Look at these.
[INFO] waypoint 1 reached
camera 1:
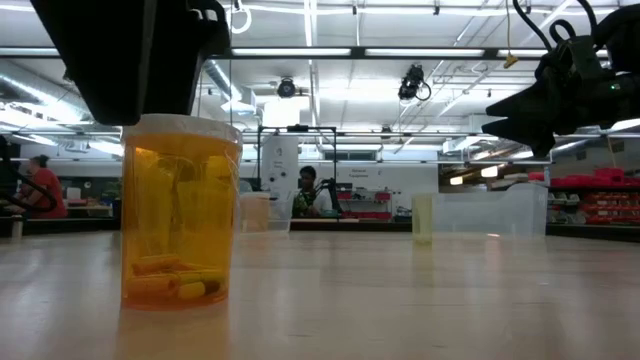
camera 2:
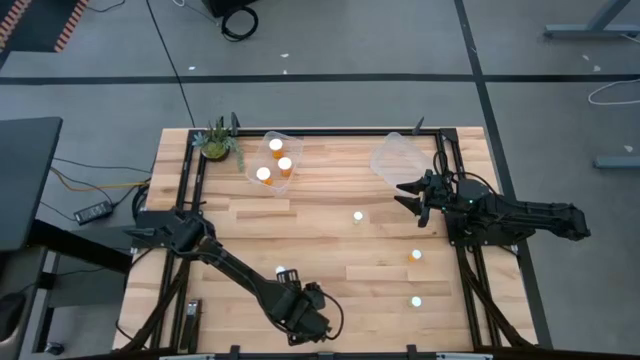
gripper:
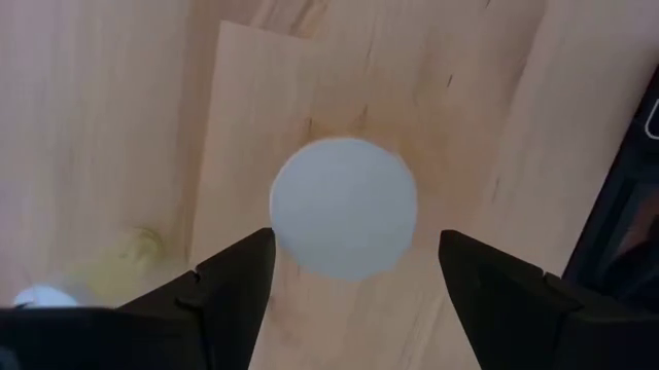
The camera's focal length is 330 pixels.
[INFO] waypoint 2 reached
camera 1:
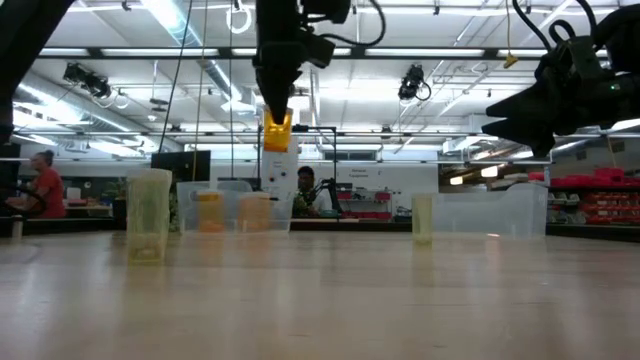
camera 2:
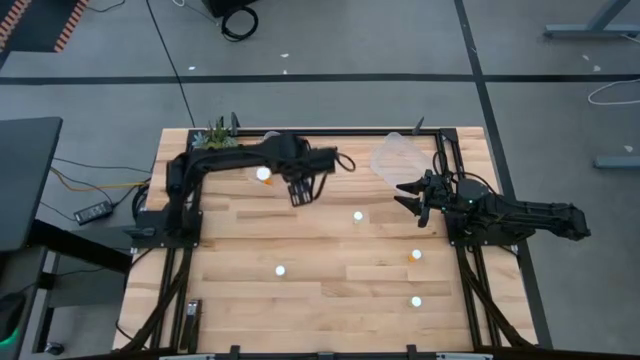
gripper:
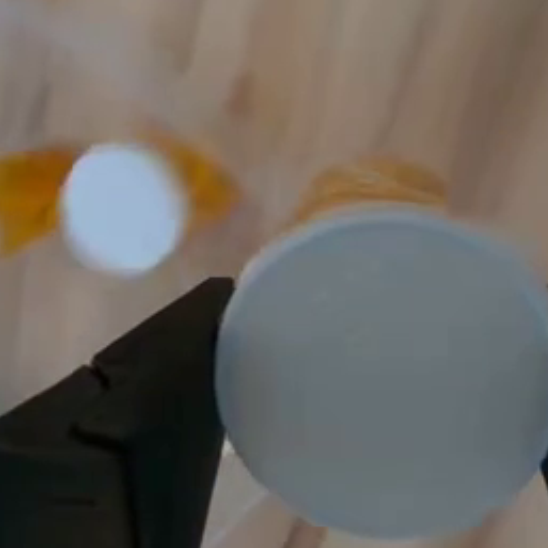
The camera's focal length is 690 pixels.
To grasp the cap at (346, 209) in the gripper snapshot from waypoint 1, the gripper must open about 4 cm.
